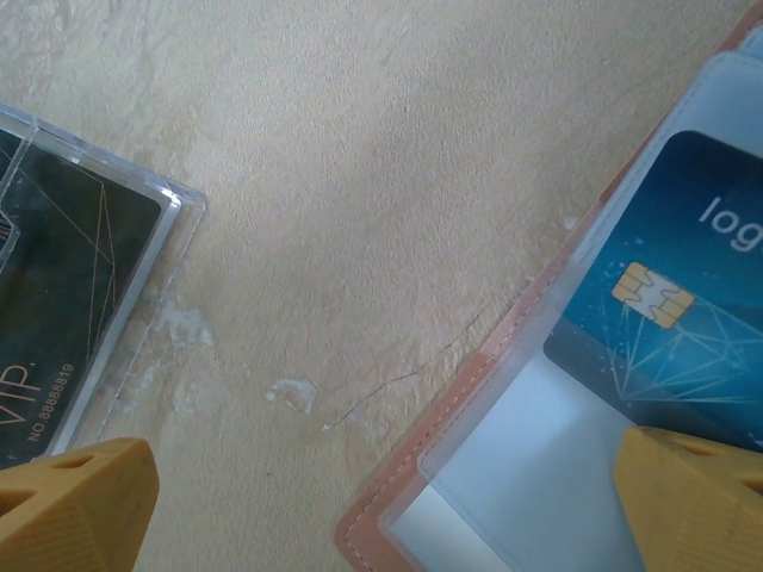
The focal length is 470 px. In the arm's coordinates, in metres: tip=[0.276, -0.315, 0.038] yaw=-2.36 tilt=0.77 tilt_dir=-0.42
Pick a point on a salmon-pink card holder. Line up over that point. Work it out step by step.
Salmon-pink card holder: at (410, 476)
Going straight down, the gripper lands at: (408, 444)
Offset right in the picture ~ 0.000 m
Offset up in the picture ~ -0.007 m
Picture right, in the arm's axes = (cos(yaw), sin(yaw)) = (cos(-2.36), sin(-2.36)) = (-0.710, -0.704)
Picture up, in the arm's axes = (-sin(yaw), cos(yaw)) = (0.704, -0.710)
Move = offset right * picture right + offset up * picture up = 0.000 * (-0.710, -0.704) + (-0.007) * (0.704, -0.710) = (-0.005, 0.005) m
Goal = tip + move = (0.276, -0.315) + (-0.005, 0.005) = (0.271, -0.310) m
Length of the move = sqrt((-0.005)**2 + 0.005**2) = 0.007 m
Lined up already (within 0.02 m)? 0.007 < 0.02, so yes
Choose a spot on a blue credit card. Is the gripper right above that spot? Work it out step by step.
Blue credit card: at (680, 297)
Going straight down, the gripper lands at: (408, 444)
Offset right in the picture ~ 0.057 m
Offset up in the picture ~ 0.029 m
Picture right, in the arm's axes = (cos(yaw), sin(yaw)) = (cos(-2.36), sin(-2.36)) = (-0.710, -0.704)
Picture up, in the arm's axes = (-sin(yaw), cos(yaw)) = (0.704, -0.710)
Move = offset right * picture right + offset up * picture up = 0.057 * (-0.710, -0.704) + 0.029 * (0.704, -0.710) = (-0.020, -0.061) m
Goal = tip + move = (0.276, -0.315) + (-0.020, -0.061) = (0.256, -0.376) m
Length of the move = sqrt((-0.020)**2 + (-0.061)**2) = 0.064 m
Lined up (within 0.02 m)? 0.064 >= 0.02, so no
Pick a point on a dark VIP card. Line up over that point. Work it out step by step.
Dark VIP card: at (60, 297)
Going straight down, the gripper lands at: (408, 444)
Offset right in the picture ~ -0.098 m
Offset up in the picture ~ 0.038 m
Picture right, in the arm's axes = (cos(yaw), sin(yaw)) = (cos(-2.36), sin(-2.36)) = (-0.710, -0.704)
Picture up, in the arm's axes = (-sin(yaw), cos(yaw)) = (0.704, -0.710)
Move = offset right * picture right + offset up * picture up = -0.098 * (-0.710, -0.704) + 0.038 * (0.704, -0.710) = (0.096, 0.042) m
Goal = tip + move = (0.276, -0.315) + (0.096, 0.042) = (0.372, -0.273) m
Length of the move = sqrt(0.096**2 + 0.042**2) = 0.105 m
Lined up already (within 0.02 m)? 0.105 >= 0.02, so no
